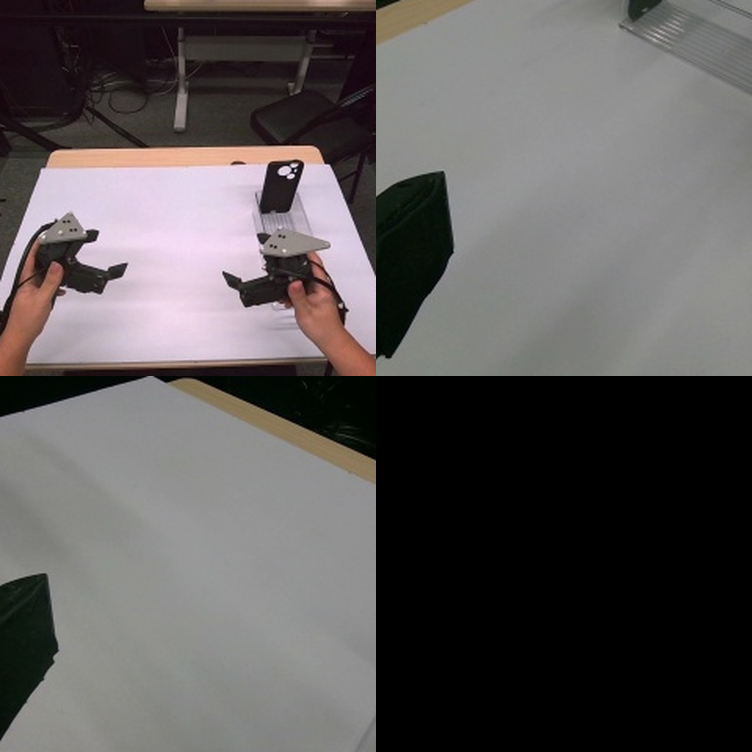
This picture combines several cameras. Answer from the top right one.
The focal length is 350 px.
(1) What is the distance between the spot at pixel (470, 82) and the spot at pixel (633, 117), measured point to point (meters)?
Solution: 0.165 m or so.
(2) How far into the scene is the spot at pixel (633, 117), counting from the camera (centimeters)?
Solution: The depth is 33.3 cm.
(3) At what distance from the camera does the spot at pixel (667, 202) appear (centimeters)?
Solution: It's roughly 27.9 cm from the lens.
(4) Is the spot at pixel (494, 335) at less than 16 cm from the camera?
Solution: no
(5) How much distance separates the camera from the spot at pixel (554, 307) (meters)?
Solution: 0.233 m or so.
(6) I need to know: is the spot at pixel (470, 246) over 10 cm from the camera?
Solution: yes
